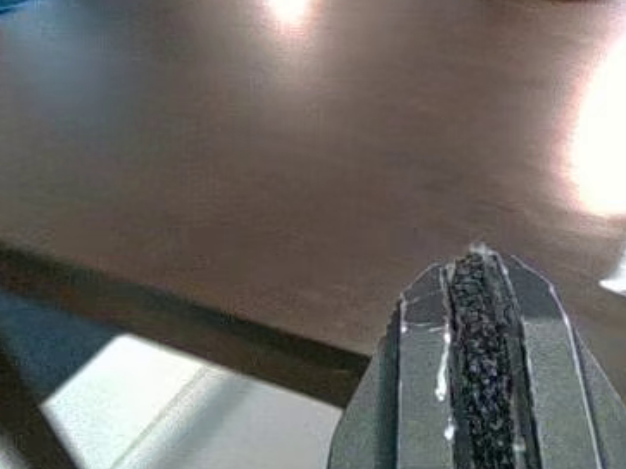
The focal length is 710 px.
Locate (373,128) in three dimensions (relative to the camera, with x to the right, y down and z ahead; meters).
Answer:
(0.036, -0.062, 0.408)

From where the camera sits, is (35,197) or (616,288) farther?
(35,197)

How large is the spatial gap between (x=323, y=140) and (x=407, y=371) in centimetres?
33.0

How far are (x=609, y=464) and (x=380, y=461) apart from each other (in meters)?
0.023

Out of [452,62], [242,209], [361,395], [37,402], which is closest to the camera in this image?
[361,395]

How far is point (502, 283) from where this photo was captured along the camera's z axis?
0.307ft

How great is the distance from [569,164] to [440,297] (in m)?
0.297

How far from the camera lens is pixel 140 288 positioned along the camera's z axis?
330mm

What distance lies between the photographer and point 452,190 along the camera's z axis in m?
0.357

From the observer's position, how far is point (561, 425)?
7.1cm

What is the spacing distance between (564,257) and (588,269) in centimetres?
1.2

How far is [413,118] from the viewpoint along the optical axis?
41.2cm

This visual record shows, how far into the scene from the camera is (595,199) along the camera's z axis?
0.338 m

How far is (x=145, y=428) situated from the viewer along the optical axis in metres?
1.123

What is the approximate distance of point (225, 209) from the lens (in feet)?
1.197

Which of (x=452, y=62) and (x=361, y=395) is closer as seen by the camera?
(x=361, y=395)

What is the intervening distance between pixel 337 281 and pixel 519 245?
87 millimetres

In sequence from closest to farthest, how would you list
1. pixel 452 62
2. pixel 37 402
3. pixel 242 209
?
pixel 242 209 → pixel 452 62 → pixel 37 402

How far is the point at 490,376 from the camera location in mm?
78

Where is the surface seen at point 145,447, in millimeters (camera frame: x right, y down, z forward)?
(-244, 317, 1096)

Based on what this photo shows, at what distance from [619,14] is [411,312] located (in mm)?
488

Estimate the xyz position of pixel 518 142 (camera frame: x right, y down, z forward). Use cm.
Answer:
(11.5, -5.1, 38.3)

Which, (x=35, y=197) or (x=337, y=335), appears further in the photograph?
(x=35, y=197)
